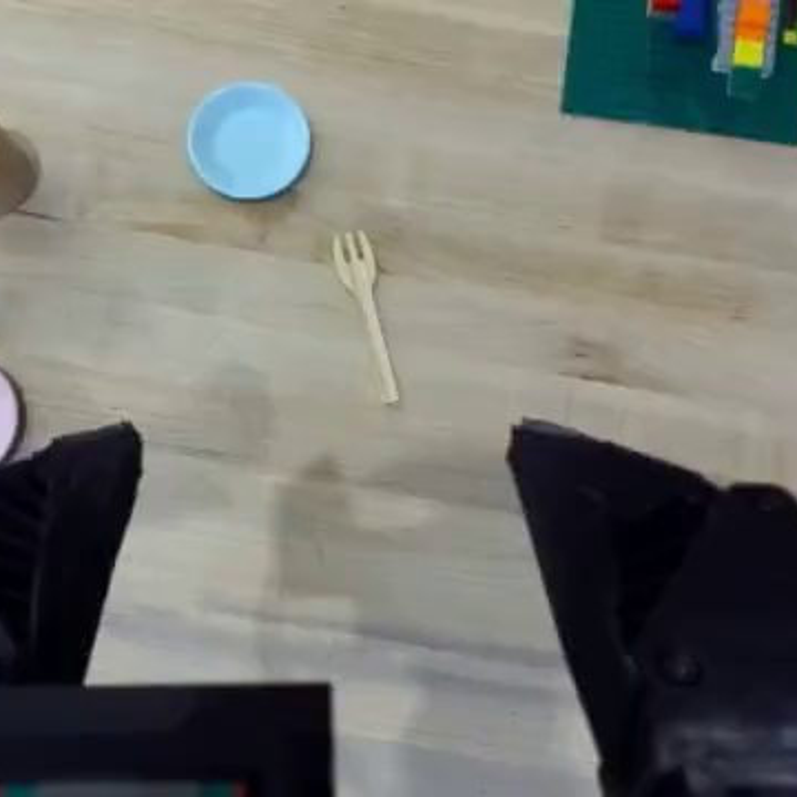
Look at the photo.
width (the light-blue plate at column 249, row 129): 7.8 cm
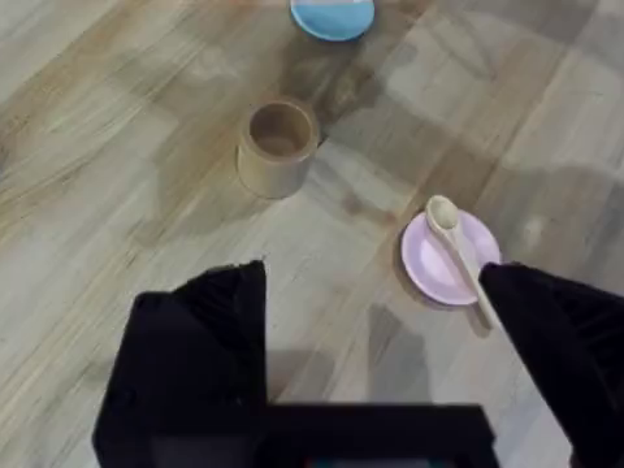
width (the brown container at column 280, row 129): 5.5 cm
